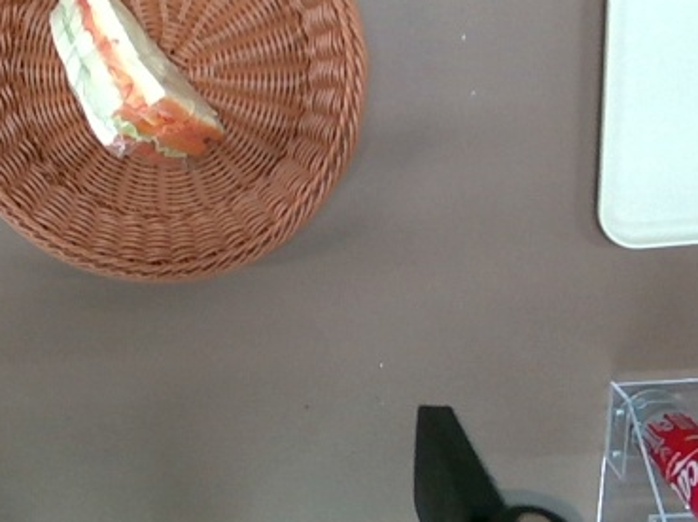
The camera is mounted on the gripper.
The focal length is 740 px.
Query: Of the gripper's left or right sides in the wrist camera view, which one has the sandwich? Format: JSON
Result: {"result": "left"}
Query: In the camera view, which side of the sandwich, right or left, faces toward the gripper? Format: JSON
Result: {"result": "right"}
